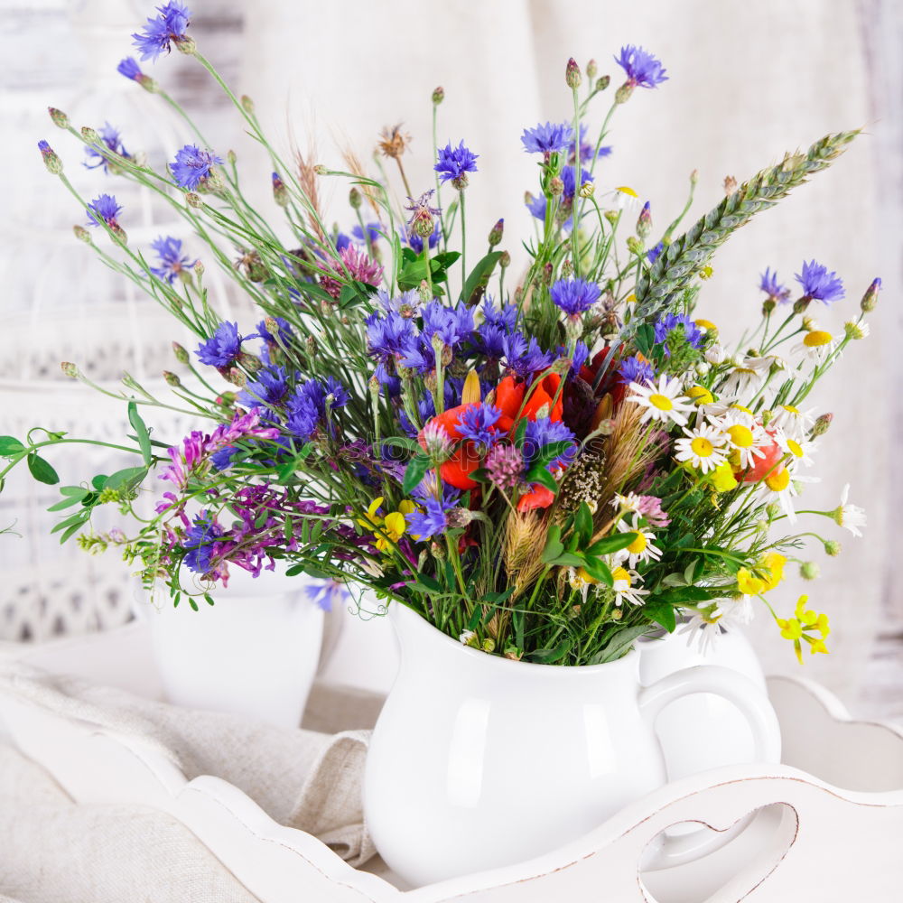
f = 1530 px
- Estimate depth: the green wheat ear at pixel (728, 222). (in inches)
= 23.6
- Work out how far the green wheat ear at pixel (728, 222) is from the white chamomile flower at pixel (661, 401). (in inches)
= 2.9
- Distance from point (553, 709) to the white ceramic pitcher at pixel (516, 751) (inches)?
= 1.0
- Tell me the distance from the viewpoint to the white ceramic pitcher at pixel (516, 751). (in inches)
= 26.8
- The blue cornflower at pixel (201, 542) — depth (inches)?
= 26.8
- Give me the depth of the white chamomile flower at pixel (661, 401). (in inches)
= 24.0
